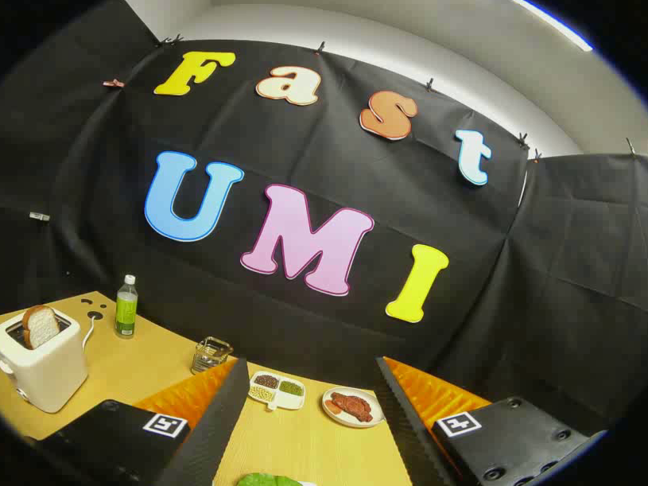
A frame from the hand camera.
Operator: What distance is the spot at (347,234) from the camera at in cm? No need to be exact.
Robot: Approximately 79 centimeters.
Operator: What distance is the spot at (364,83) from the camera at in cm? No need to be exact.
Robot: Approximately 81 centimeters.
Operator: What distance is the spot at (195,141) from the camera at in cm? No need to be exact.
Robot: Approximately 74 centimeters.
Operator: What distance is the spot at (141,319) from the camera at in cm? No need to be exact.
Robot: Approximately 68 centimeters.
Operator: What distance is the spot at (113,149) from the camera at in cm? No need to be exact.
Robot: Approximately 70 centimeters.
